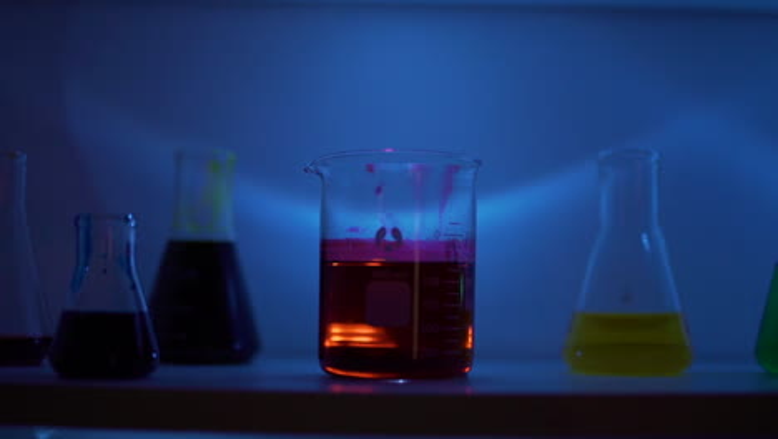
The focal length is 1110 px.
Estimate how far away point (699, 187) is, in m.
0.737
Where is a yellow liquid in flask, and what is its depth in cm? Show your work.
Pixel: (629, 345)
Edges: (567, 343), (689, 345)
Size in pixels = sqrt((689 - 567)**2 + (345 - 343)**2) = 122 px
Real size ~ 6.6 cm
Depth = focal length * real size / size in pixels = 1110 * 6.6 / 122 = 60.0 cm
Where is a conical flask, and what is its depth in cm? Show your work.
Pixel: (629, 280)
Edges: (629, 148), (629, 374)
Size in pixels = 374 - 148 = 226 px
Real size ~ 12.8 cm
Depth = focal length * real size / size in pixels = 1110 * 12.8 / 226 = 62.9 cm
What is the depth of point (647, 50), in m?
0.741
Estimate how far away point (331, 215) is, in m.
0.625
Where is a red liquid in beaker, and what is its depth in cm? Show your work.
Pixel: (394, 311)
Edges: (321, 300), (471, 323)
Size in pixels = sqrt((471 - 321)**2 + (323 - 300)**2) = 152 px
Real size ~ 8.0 cm
Depth = focal length * real size / size in pixels = 1110 * 8.0 / 152 = 58.4 cm
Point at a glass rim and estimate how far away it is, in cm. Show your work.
Pixel: (399, 157)
Edges: (315, 158), (481, 162)
Size in pixels = sqrt((481 - 315)**2 + (162 - 158)**2) = 166 px
Real size ~ 10.3 cm
Depth = focal length * real size / size in pixels = 1110 * 10.3 / 166 = 68.9 cm
